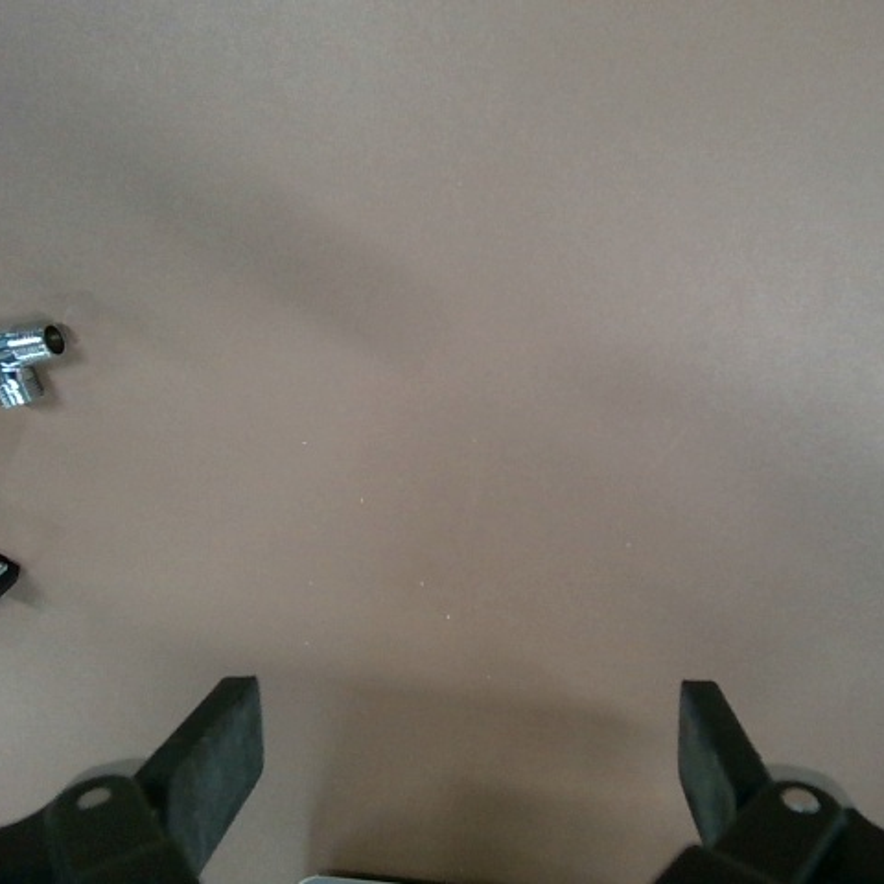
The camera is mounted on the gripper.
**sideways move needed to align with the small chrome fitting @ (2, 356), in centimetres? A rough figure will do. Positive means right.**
-23

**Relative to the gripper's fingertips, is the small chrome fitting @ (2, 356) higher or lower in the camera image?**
higher

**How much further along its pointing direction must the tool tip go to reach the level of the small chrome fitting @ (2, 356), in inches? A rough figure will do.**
7

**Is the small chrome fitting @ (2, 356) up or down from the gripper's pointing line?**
up

